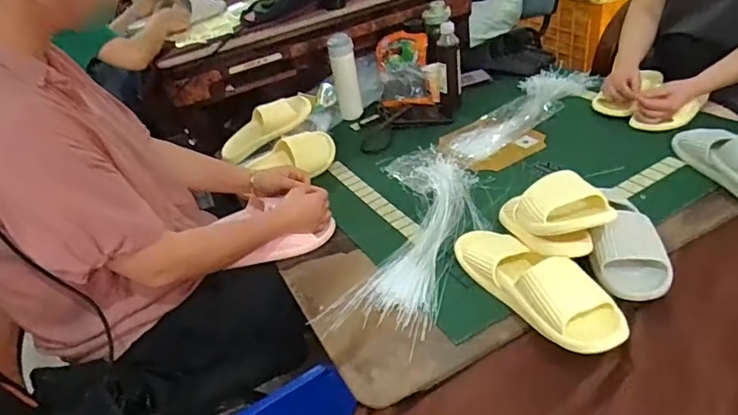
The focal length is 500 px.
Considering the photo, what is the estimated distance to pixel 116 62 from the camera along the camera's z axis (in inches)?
50.10

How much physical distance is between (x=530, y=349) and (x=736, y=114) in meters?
0.938

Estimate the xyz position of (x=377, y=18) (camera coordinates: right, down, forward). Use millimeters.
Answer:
(27, -579, 1524)

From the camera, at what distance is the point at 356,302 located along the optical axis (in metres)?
0.818

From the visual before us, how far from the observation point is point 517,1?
197.1 cm

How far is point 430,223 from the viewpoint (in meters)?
0.962

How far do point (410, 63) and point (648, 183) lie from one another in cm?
73.3

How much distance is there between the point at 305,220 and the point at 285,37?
72.2 cm

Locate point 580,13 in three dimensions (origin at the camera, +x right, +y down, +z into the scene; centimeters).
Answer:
(106.8, -97.8, 251.8)

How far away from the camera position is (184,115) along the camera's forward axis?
4.482 ft

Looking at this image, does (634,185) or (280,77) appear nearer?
(634,185)

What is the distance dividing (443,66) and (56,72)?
3.132 ft

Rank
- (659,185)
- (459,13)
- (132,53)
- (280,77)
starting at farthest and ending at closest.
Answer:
(459,13), (280,77), (132,53), (659,185)

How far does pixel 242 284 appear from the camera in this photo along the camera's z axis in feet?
3.020

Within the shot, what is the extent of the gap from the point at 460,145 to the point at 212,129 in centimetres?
71.6

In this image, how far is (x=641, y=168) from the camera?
1039 mm

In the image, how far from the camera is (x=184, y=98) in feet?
4.422

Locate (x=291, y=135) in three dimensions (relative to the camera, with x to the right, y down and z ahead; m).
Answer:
(-0.190, -0.176, 1.227)

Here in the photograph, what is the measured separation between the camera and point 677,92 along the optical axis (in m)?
1.125

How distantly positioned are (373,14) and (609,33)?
0.741 meters

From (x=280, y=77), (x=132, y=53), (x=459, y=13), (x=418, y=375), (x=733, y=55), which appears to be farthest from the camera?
(x=459, y=13)

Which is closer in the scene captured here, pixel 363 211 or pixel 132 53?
pixel 363 211
